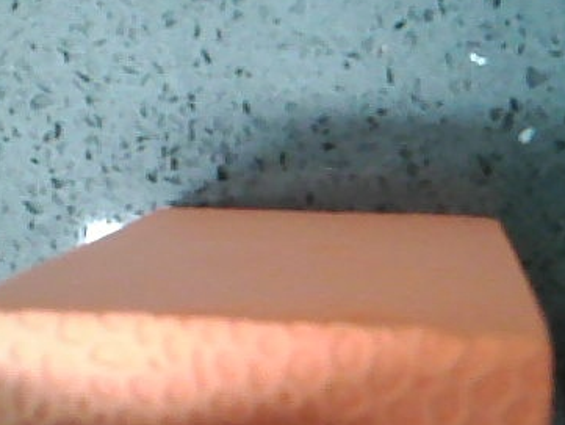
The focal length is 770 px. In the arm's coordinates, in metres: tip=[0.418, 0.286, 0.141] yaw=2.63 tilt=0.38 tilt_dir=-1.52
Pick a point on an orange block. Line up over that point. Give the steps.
Orange block: at (212, 381)
Going straight down, the gripper lands at: (346, 372)
Offset right in the image ≈ -0.004 m
Offset up in the image ≈ 0.013 m
Image right, in the arm's axes = (cos(yaw), sin(yaw)) = (cos(2.63), sin(2.63)) = (-0.872, 0.490)
Image up, in the arm's axes = (-sin(yaw), cos(yaw)) = (-0.490, -0.872)
Move = offset right × image right + offset up × image up = -0.004 × (-0.872, 0.490) + 0.013 × (-0.490, -0.872) = (-0.003, -0.013) m
Target = tip + move = (0.418, 0.286) + (-0.003, -0.013) = (0.415, 0.273) m
Length of the move = √((-0.003)² + (-0.013)²) = 0.013 m
Lined up to begin with (within 0.02 m)? 0.013 < 0.02, so yes
